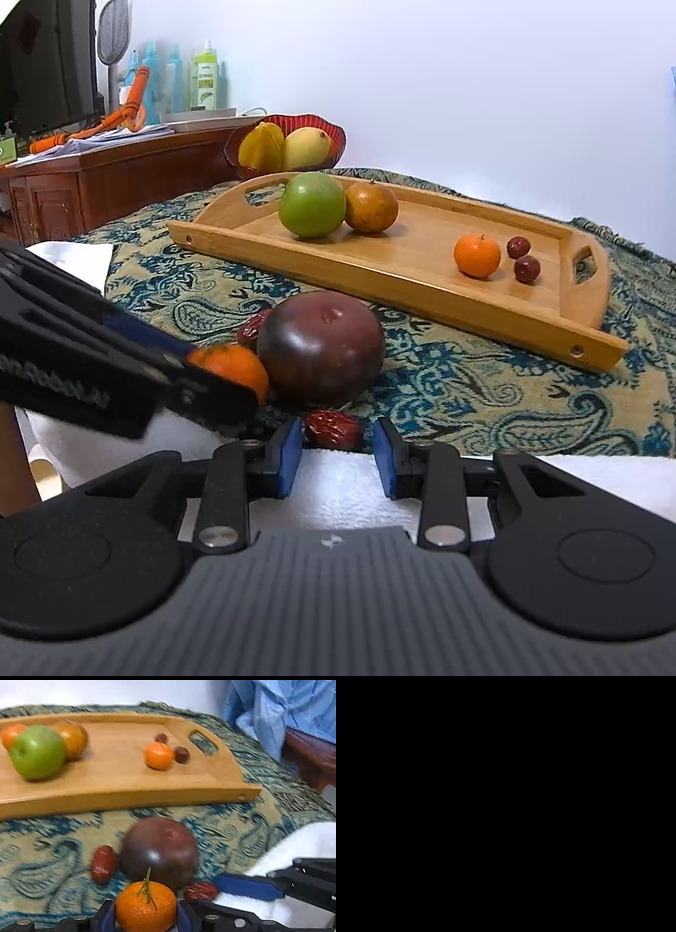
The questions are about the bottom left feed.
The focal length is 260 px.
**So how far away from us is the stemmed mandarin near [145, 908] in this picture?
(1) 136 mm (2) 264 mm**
(1) 136 mm

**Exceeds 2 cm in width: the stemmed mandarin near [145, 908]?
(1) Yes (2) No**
(1) Yes

